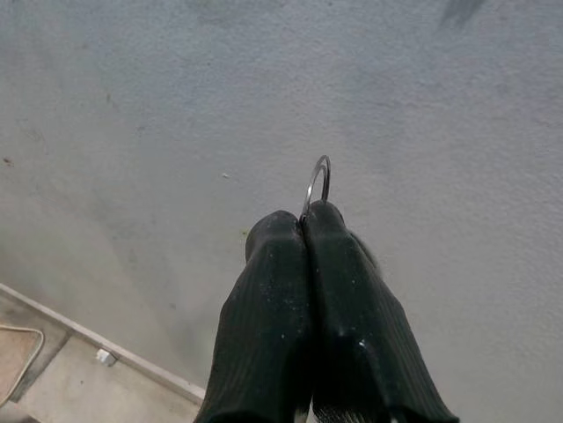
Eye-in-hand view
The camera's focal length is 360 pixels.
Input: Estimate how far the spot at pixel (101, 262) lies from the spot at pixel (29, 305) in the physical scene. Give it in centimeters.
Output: approx. 86.4 cm
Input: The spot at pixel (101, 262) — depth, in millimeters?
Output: approx. 486 mm
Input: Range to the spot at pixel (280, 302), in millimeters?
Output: approx. 60 mm
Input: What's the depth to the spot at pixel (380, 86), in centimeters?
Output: approx. 17.0 cm
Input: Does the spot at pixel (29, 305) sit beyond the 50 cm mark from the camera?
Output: yep
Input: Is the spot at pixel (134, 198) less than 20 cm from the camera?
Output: nope
